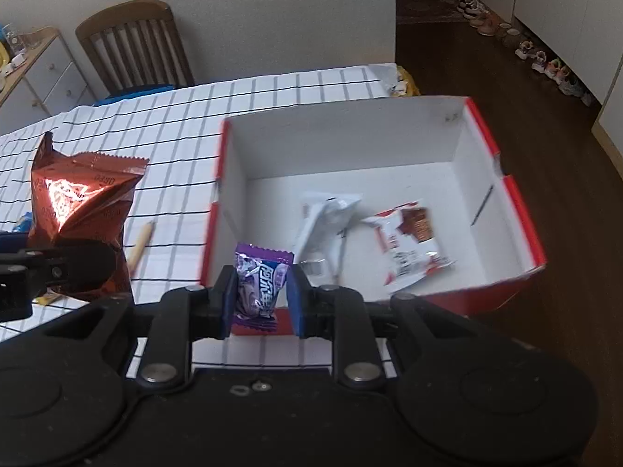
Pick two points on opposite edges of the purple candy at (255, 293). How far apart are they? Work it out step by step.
True size ≈ 3.2 cm
Endpoints: (249, 327), (265, 249)
Size in pixels = √((265 − 249)² + (327 − 249)²) = 80 px
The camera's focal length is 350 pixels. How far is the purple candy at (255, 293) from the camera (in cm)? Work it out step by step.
Distance from the camera = focal length × true size ÷ size in pixels = 350 × 3.2 ÷ 80 = 14.0 cm
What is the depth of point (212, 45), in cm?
120.7
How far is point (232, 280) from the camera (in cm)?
11.9
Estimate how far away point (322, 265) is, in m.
0.328
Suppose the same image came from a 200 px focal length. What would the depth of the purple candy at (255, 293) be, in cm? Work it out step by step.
Distance from the camera = focal length × true size ÷ size in pixels = 200 × 3.2 ÷ 80 = 8.0 cm
